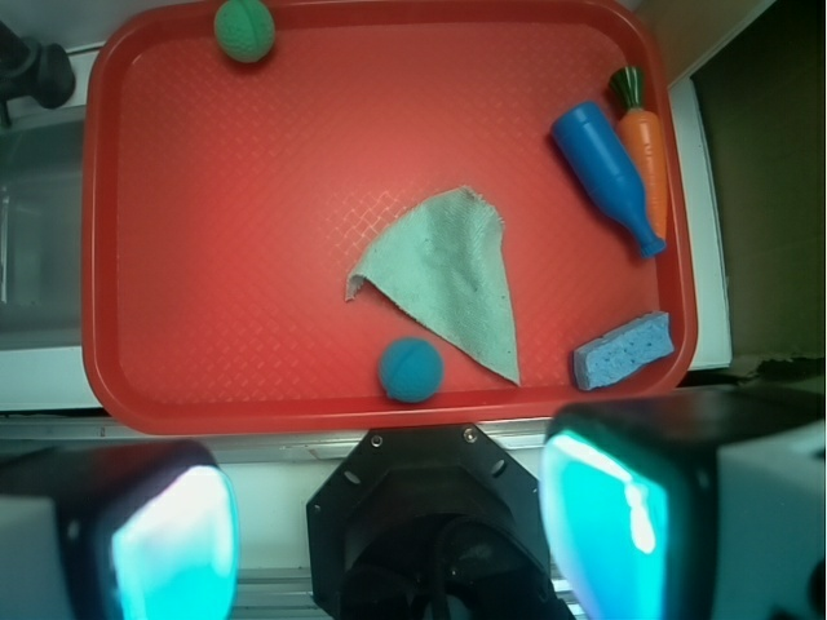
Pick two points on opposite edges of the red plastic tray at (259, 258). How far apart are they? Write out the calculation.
Real size ≈ 40.0 cm
Edges: (83, 217), (685, 217)
Apparent size = 685 - 83 = 602 px
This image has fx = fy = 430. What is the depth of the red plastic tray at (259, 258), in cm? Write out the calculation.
Depth = focal length × real size / apparent size = 430 × 40.0 / 602 = 28.6 cm
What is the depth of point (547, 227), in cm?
29.1
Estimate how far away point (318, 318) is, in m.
0.281
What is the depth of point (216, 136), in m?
0.288
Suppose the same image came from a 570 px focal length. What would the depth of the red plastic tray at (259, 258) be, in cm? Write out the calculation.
Depth = focal length × real size / apparent size = 570 × 40.0 / 602 = 37.9 cm
